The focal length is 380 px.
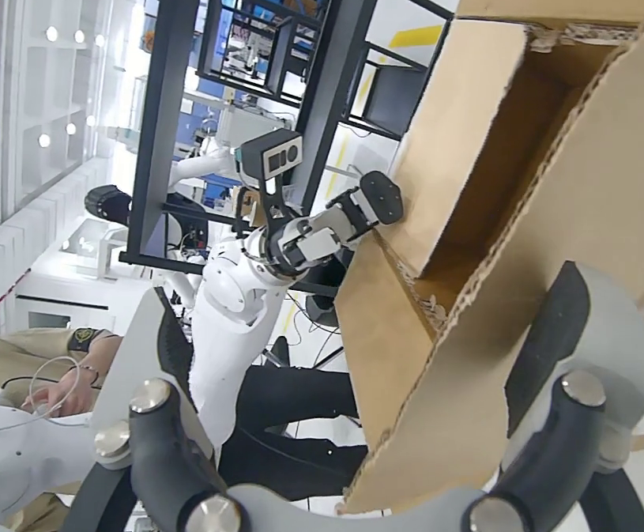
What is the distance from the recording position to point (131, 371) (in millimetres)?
95

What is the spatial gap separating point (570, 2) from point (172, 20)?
2.201 feet

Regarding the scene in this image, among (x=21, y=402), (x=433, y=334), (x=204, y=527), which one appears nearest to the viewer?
(x=204, y=527)

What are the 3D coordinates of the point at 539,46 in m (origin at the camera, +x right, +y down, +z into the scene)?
(0.156, -0.159, 0.253)

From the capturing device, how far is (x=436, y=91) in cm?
36.1

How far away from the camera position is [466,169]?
0.308m

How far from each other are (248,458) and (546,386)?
986mm

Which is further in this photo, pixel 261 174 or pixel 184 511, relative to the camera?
pixel 261 174

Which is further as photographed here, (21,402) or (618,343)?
(21,402)

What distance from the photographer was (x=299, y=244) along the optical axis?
408 mm

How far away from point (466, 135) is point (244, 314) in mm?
357

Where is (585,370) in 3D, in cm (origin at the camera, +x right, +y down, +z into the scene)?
(5.3, 2.2, 7.2)

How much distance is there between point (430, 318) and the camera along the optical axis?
1.049 feet

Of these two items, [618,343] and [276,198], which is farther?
[276,198]

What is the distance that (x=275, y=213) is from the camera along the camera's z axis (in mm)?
458

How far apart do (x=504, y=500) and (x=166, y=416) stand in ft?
0.211

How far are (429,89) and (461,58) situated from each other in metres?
0.058

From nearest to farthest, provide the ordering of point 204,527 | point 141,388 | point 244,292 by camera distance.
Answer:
point 204,527, point 141,388, point 244,292

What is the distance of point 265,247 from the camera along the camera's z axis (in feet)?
1.494

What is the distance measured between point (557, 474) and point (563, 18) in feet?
0.882

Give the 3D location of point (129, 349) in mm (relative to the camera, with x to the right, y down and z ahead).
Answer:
(-47, 21, 99)

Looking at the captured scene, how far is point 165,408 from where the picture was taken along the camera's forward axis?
8.2cm

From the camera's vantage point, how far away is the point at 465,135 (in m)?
0.312
